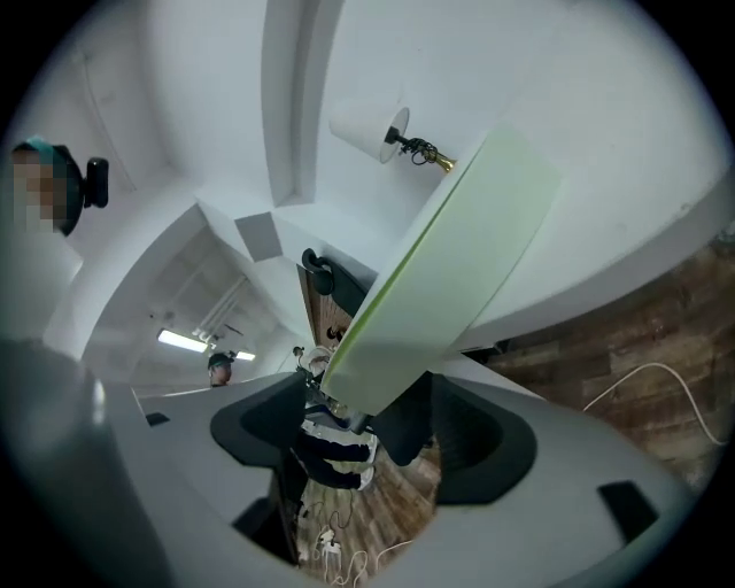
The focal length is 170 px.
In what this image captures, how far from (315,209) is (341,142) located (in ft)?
1.25

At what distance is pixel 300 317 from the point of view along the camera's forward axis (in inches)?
117.82

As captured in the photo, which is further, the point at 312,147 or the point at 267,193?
the point at 267,193

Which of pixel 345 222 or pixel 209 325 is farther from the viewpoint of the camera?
pixel 209 325

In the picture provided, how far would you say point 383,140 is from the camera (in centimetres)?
32.3

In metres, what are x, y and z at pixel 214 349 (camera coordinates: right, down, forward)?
(-3.031, 1.148, 2.648)

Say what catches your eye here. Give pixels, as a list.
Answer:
- folder [449, 265]

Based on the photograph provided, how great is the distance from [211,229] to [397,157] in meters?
1.42

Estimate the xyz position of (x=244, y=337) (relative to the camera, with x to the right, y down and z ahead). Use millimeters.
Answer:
(-3106, 1143, 3719)

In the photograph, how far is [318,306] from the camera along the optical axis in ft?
7.74

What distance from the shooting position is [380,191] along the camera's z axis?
0.67 m

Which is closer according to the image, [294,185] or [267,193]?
[267,193]

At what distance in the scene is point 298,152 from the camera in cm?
65.1

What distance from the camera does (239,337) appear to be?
3479 millimetres

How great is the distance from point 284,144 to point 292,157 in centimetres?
9.6

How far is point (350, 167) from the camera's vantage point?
62.9 centimetres

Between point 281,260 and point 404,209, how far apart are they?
1.13m

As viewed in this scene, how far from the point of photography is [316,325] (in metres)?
3.36
